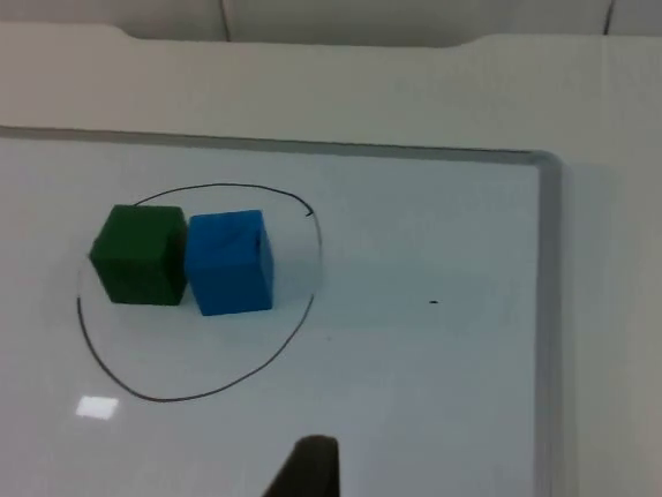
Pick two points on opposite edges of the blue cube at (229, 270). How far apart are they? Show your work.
Actual size ≈ 6.7 cm
Edge pixels: (224, 214), (233, 312)
Apparent size = √((233 − 224)² + (312 − 214)²) = 98 px
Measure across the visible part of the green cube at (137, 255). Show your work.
Actual size ≈ 6.7 cm
Edge pixels: (137, 206), (137, 303)
Apparent size = 303 − 206 = 97 px
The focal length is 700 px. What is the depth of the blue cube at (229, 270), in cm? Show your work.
Depth = focal length × actual size / apparent size = 700 × 6.7 / 98 = 47.9 cm
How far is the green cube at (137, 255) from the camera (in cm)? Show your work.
Depth = focal length × actual size / apparent size = 700 × 6.7 / 97 = 48.4 cm
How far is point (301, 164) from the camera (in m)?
0.591
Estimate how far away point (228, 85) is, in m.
0.683
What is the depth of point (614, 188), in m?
0.550
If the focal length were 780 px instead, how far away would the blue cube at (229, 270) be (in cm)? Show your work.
Depth = focal length × actual size / apparent size = 780 × 6.7 / 98 = 53.3 cm
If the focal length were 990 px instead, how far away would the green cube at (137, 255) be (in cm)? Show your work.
Depth = focal length × actual size / apparent size = 990 × 6.7 / 97 = 68.4 cm
